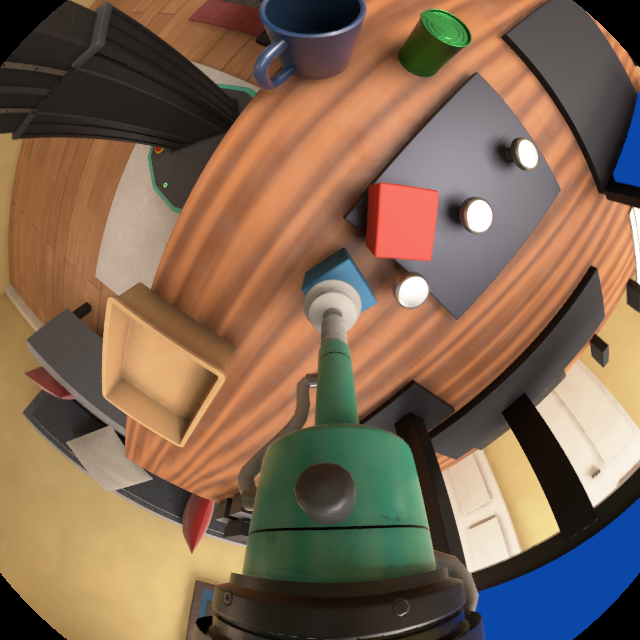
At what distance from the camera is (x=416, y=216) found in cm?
17.0

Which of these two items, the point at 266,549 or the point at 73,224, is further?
the point at 73,224

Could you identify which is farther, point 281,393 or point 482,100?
point 281,393

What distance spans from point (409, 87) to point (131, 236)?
1.440m

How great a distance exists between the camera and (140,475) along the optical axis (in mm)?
1001

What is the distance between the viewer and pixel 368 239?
210mm

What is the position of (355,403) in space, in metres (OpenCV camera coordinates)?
(0.015, 0.035, 0.097)

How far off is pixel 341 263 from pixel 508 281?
0.234m

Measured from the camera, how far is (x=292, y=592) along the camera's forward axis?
0.024 meters

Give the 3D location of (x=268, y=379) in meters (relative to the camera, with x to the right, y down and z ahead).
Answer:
(-0.071, 0.082, 0.329)

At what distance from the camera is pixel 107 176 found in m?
0.853

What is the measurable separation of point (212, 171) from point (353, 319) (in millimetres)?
203

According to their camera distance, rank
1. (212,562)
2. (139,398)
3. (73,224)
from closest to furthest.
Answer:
(139,398) → (73,224) → (212,562)

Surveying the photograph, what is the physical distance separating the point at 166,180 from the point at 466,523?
276.2cm

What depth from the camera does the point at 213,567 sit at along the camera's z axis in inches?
43.60

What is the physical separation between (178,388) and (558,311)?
63.8cm

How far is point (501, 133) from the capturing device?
0.156m

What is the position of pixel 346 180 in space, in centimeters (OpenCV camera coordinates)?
(2.5, -13.4, 20.9)

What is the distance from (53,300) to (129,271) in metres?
1.208

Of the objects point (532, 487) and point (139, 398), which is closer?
point (139, 398)

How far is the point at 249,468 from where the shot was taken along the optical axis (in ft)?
0.246

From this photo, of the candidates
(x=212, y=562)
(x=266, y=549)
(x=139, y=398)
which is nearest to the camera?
(x=266, y=549)

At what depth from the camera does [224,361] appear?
0.880 feet
